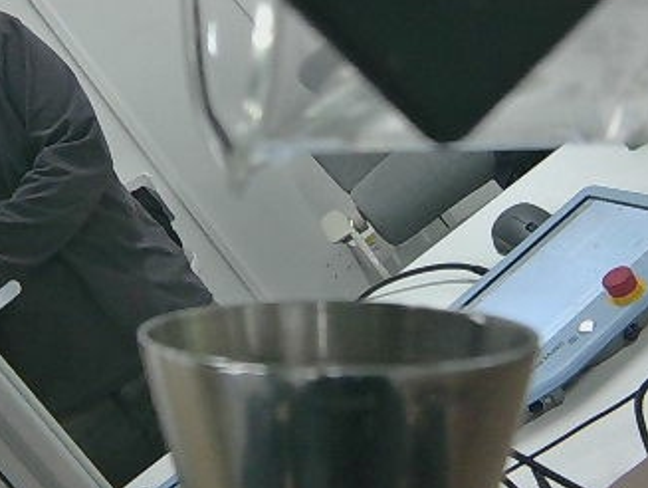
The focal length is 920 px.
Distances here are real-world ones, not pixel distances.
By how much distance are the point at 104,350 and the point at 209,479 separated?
1265mm

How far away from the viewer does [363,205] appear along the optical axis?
206.0cm

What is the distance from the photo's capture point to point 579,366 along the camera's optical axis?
828mm

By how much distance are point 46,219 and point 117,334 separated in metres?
0.223

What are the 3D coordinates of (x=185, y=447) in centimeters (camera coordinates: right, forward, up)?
(-3.4, 22.7, -4.9)

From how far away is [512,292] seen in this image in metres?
0.988

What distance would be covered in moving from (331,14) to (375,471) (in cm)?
10.7

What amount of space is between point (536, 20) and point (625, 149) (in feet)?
3.514

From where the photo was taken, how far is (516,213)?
112.9 centimetres

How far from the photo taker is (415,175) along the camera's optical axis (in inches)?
81.15

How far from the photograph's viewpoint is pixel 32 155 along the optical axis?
1.388m

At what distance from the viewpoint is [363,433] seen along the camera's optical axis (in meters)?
0.203

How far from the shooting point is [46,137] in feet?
4.499

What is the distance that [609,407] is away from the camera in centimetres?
80.3

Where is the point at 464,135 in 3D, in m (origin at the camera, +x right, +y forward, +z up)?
(0.024, 0.158, 0.018)

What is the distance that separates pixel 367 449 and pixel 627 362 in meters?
0.683

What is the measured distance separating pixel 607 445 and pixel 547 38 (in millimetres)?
665

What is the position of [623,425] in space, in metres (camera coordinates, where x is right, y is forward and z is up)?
(0.236, 0.769, -0.142)
